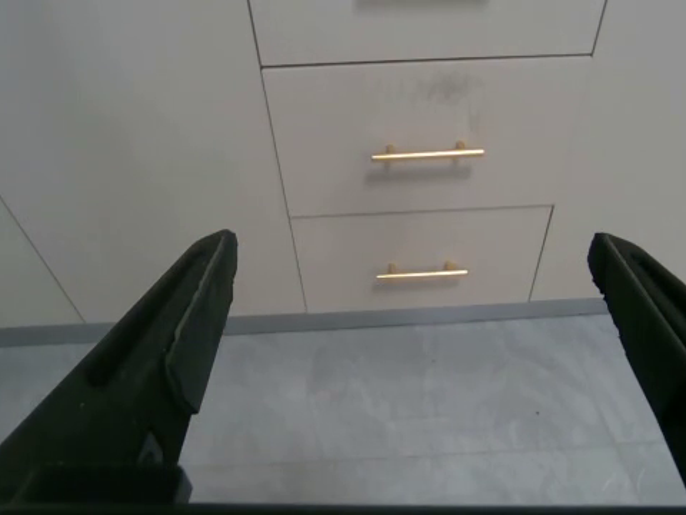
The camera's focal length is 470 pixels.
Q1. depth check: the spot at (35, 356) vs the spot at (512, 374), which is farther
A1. The spot at (35, 356).

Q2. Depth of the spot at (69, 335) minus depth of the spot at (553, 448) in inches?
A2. About 8.1 inches.

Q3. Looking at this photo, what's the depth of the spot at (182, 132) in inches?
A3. About 25.2 inches.

